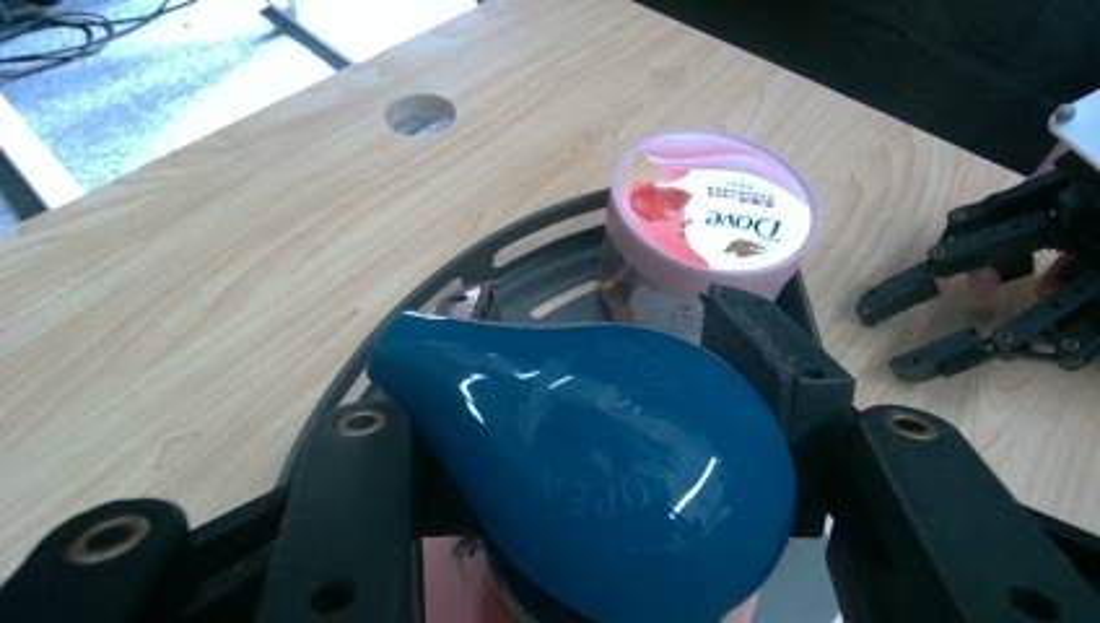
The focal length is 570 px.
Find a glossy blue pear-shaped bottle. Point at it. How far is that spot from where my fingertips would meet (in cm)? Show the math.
Where the fingertips would meet: at (598, 349), depth ≈ 11.4 cm
Glossy blue pear-shaped bottle: at (605, 437), depth ≈ 7.2 cm
Ahead = object depth − fingertip depth = 7.2 − 11.4 = -4.2 cm
Right of the fingertips ≈ -0.2 cm
Down from the fingertips ≈ 0.9 cm
Distance = √(ahead² + right² + down²) = √((-4.2)² + (-0.2)² + 0.9²) = 4.3 cm
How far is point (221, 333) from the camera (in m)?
0.287
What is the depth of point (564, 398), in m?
0.076
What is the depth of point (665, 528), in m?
0.067
